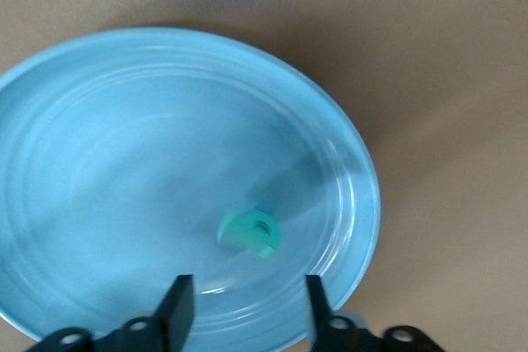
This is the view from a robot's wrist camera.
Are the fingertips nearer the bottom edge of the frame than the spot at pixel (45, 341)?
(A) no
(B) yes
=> (A)
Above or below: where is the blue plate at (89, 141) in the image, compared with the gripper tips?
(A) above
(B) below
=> (A)
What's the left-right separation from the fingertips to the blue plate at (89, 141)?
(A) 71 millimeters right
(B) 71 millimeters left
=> (B)
